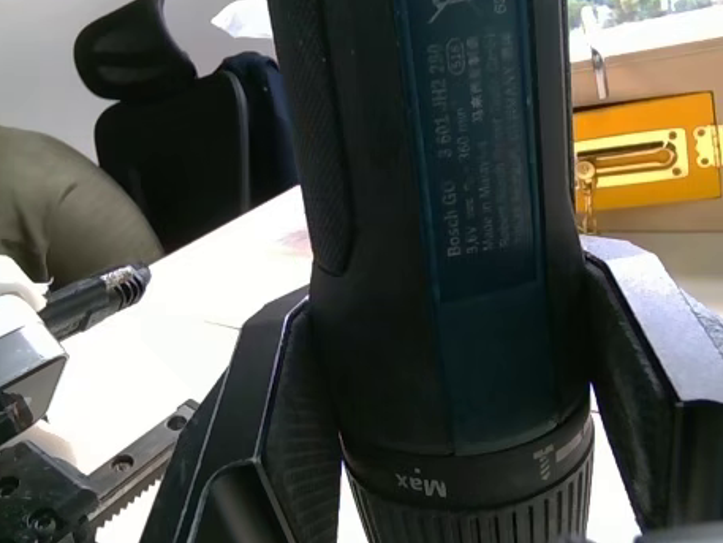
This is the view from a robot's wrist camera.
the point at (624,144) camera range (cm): 32.4
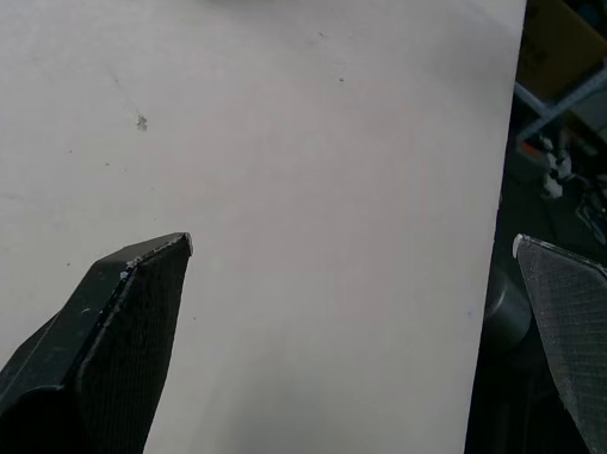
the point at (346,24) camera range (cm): 24.3
